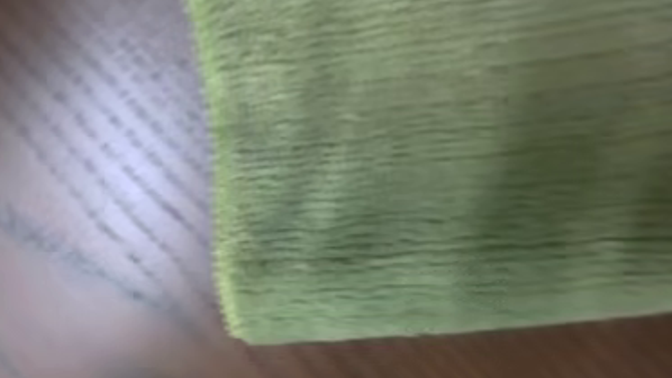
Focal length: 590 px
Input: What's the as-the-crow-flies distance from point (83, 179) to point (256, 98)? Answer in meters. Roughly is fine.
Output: 0.06 m
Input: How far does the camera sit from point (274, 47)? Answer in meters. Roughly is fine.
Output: 0.15 m
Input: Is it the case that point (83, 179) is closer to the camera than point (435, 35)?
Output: nope
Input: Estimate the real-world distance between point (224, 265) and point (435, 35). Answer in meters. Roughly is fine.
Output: 0.09 m
